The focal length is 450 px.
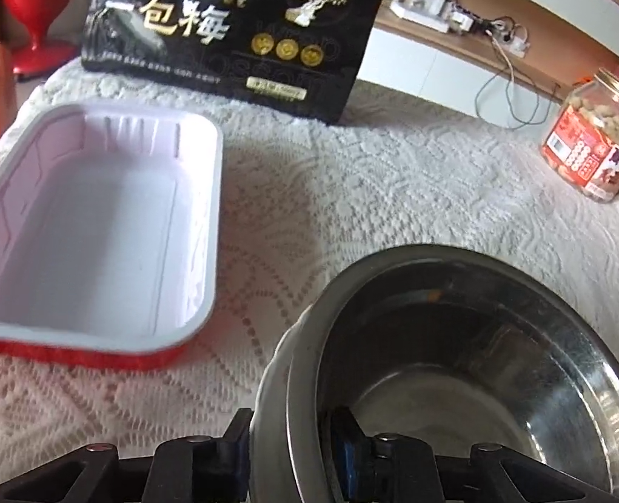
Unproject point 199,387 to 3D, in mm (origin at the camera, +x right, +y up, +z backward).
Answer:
(-46, -56, -180)

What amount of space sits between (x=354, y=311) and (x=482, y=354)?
7.9 centimetres

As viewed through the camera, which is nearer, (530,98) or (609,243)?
(609,243)

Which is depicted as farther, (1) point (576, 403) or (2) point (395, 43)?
(2) point (395, 43)

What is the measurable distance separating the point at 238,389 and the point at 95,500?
12.0cm

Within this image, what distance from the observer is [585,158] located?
455 mm

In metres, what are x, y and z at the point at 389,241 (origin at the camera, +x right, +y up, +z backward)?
(0.051, 0.007, -0.288)

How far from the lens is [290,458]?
96 mm

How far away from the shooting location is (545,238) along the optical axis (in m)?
0.363

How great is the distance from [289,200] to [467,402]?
164 mm

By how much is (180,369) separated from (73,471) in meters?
0.110

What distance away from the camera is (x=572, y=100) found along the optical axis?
18.35 inches

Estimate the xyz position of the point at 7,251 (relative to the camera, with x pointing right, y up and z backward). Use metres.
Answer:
(-0.154, 0.004, -0.195)

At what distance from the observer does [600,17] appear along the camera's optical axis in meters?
1.333

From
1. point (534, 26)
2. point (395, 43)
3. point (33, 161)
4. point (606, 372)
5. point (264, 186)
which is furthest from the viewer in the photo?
point (534, 26)

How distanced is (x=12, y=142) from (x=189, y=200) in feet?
0.460

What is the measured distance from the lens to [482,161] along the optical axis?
424 millimetres

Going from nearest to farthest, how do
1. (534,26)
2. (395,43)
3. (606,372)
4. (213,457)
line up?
(213,457)
(606,372)
(395,43)
(534,26)

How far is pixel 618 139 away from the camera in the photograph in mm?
427

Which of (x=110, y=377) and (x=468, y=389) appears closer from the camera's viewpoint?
(x=110, y=377)

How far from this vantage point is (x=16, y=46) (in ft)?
3.693

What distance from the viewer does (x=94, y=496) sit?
66mm

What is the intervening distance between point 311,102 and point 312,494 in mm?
323
